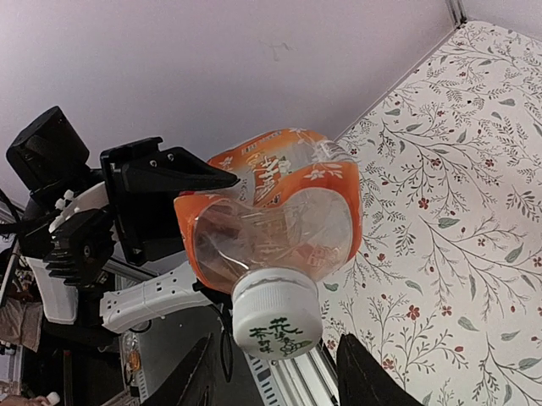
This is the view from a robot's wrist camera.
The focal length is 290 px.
> Determine whether the white cap located at (277, 317) is narrower than 40 millimetres. Yes or no?
yes
> For this photo, is the white cap located at (277, 317) or the bottle located at (264, 237) closer to the camera?
the white cap
